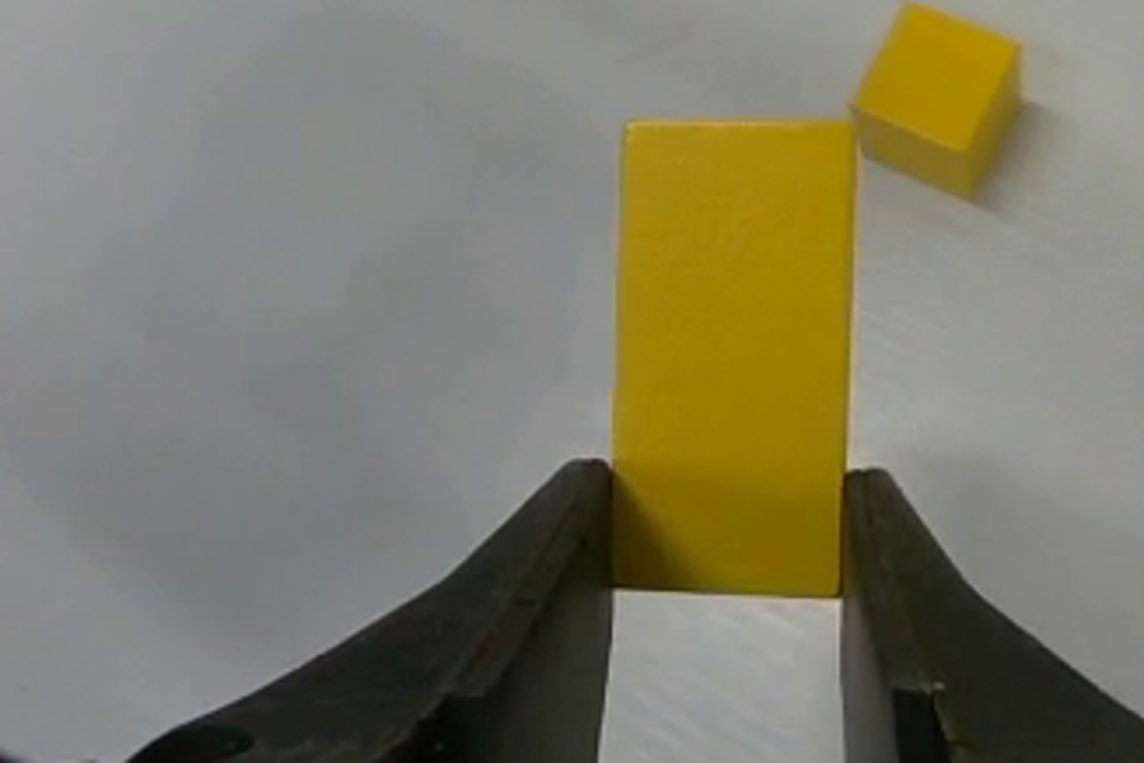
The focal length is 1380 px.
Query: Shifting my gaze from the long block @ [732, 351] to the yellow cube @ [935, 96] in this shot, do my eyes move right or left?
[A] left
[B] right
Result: [B] right
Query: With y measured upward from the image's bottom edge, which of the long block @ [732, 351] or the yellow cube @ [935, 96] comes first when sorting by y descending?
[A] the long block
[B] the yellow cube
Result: [B] the yellow cube
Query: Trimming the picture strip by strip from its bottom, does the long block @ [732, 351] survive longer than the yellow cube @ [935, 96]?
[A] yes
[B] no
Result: [B] no
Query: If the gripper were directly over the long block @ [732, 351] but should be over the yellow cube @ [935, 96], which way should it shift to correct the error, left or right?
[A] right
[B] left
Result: [A] right
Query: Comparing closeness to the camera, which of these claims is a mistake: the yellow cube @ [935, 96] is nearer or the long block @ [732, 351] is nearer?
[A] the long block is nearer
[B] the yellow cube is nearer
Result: [B] the yellow cube is nearer
